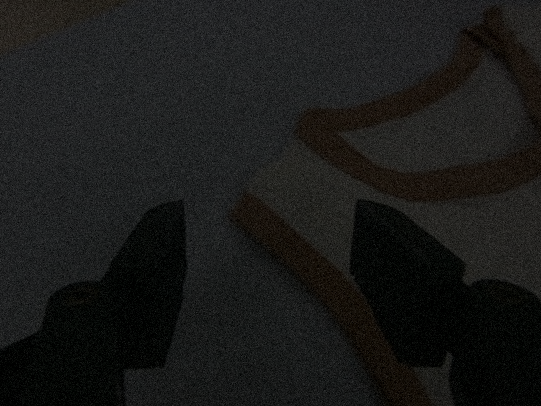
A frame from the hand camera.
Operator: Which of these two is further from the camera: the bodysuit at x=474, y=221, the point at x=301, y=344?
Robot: bodysuit at x=474, y=221
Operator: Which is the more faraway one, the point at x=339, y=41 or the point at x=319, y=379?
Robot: point at x=339, y=41
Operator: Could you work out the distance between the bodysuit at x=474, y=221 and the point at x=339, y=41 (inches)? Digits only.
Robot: 4.3
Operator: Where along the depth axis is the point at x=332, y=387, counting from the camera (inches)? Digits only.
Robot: 4.6
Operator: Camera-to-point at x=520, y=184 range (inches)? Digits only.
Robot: 6.1
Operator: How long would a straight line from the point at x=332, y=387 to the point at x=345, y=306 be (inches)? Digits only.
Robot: 1.0
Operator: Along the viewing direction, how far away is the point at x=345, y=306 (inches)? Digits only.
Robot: 5.0
